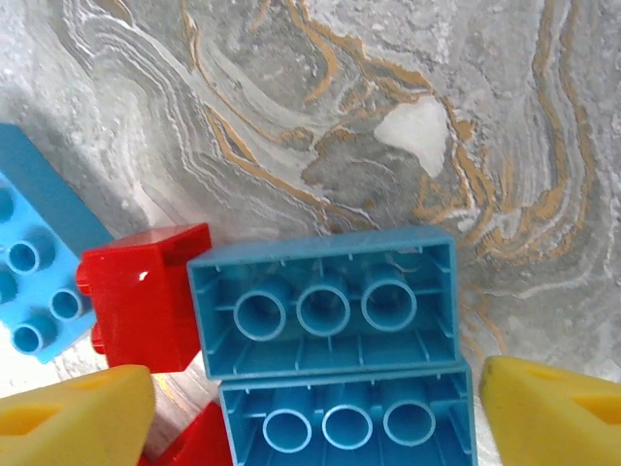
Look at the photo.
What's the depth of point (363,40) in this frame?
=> 10.2 cm
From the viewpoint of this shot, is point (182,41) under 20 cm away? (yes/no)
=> yes
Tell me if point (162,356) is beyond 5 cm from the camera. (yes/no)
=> yes
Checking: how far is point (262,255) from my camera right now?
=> 9.2 cm
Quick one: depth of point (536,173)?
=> 10.4 cm
